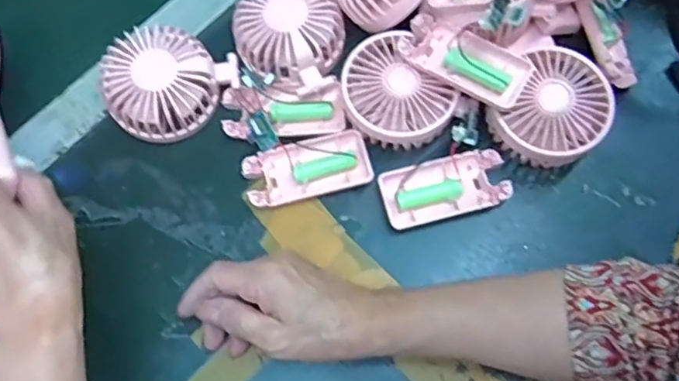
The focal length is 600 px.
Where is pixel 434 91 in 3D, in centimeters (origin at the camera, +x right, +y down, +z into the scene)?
(7.0, -7.3, 43.8)

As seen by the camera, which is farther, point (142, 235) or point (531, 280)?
point (142, 235)

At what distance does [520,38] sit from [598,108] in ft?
0.29

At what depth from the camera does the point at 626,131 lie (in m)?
0.47

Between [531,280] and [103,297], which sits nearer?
[531,280]

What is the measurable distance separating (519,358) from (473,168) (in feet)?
0.49

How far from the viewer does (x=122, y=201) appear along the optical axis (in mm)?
459

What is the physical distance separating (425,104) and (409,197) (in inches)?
2.72

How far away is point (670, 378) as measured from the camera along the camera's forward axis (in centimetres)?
36.9

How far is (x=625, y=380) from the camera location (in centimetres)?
37.0

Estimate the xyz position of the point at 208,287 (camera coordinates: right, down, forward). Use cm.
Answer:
(-8.8, 6.5, 39.6)

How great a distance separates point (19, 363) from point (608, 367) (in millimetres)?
338

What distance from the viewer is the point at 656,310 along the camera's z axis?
0.36 metres

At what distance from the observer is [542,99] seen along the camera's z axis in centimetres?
43.9

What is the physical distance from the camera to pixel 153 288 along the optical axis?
17.27 inches

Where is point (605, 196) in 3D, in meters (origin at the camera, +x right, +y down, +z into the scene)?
(0.204, 0.005, 0.458)

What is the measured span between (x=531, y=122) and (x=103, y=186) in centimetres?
33.3

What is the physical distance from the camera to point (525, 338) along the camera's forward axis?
373 mm

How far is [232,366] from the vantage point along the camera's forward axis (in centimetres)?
41.6

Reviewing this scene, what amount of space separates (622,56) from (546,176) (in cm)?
12.5

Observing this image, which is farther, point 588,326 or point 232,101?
point 232,101
